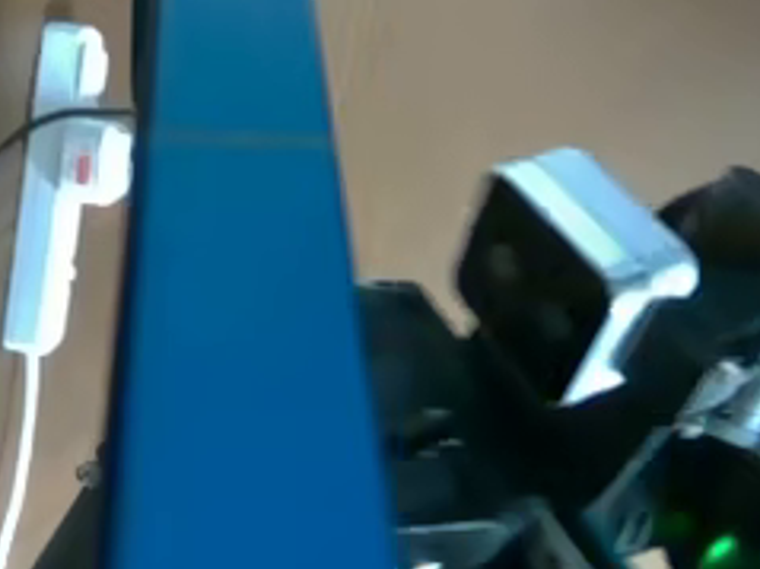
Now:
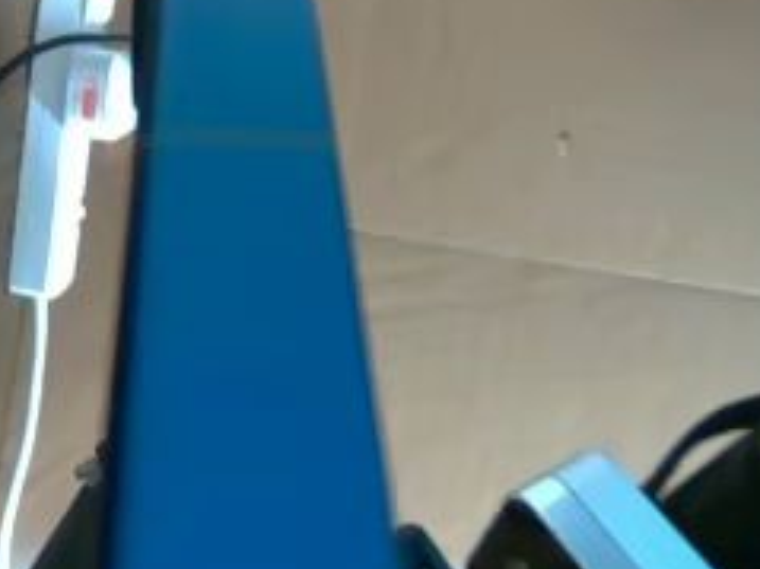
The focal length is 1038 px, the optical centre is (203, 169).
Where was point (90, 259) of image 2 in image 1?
[81, 310]
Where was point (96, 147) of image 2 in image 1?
[88, 211]
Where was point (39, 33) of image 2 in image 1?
[37, 107]
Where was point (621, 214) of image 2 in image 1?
hidden
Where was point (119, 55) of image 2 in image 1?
[111, 125]
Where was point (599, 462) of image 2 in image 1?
moved
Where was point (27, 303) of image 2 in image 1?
[19, 358]
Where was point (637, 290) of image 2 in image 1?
hidden
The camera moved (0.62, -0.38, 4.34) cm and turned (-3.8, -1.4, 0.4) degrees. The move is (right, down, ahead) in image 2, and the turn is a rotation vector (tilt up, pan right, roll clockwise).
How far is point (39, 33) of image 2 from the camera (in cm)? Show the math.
Match in image 1: (37, 107)
Lens distortion: small
Corrected for the turn = (37, 107) rotated by (3.8, 1.4, -0.4) degrees = (61, 39)
Disparity in x = 61 − 39 = 22 px
Pixels from centre = 61 − 203 = -142 px
Depth = (focal length × move right − pixels from centre × move ahead) ÷ disparity = (1038 × 0.62 − (-142) × 4.34) ÷ 22 = (643.56 − (-616.28)) ÷ 22 = 1259.84 ÷ 22 = 57.3 cm
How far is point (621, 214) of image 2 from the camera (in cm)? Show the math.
Match in image 1: hidden, so can't triangulate
Depth by eye ≈ 90.9 cm
